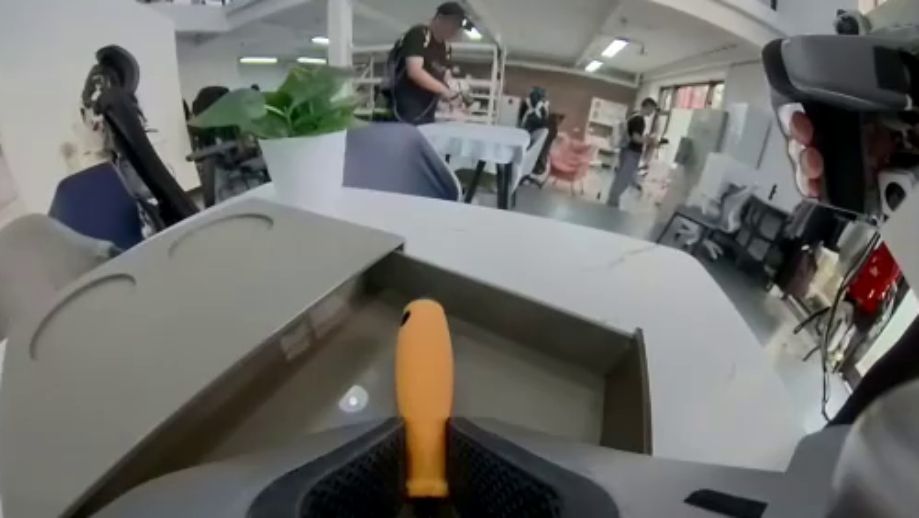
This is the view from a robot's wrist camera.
Operator: What's the minimum gripper opening that fits around the orange handle at [422, 342]? A rough figure will do. Spell it out.
Robot: two centimetres
